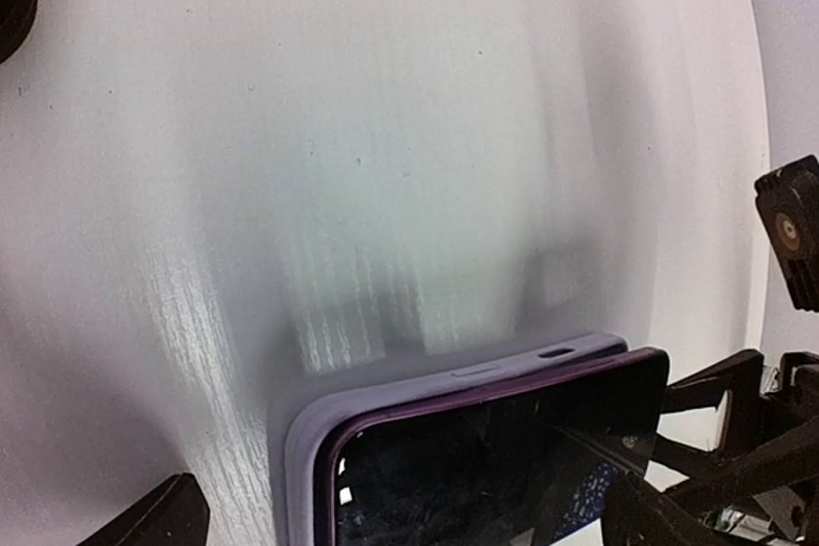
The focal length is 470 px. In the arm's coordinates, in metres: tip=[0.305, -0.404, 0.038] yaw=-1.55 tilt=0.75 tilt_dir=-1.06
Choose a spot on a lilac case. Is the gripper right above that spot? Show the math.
Lilac case: at (330, 412)
Where the gripper would land: (365, 485)
Offset right in the image: about -0.004 m
Offset up in the image: about 0.017 m
Image right, in the arm's axes = (cos(yaw), sin(yaw)) = (cos(-1.55), sin(-1.55)) = (0.021, -1.000)
Image up, in the arm's axes = (-sin(yaw), cos(yaw)) = (1.000, 0.021)
Move = offset right * image right + offset up * image up = -0.004 * (0.021, -1.000) + 0.017 * (1.000, 0.021) = (0.017, 0.004) m
Goal = tip + move = (0.305, -0.404) + (0.017, 0.004) = (0.322, -0.400) m
Distance to move = sqrt(0.017^2 + 0.004^2) = 0.017 m
Lined up (within 0.02 m)? 0.017 < 0.02, so yes
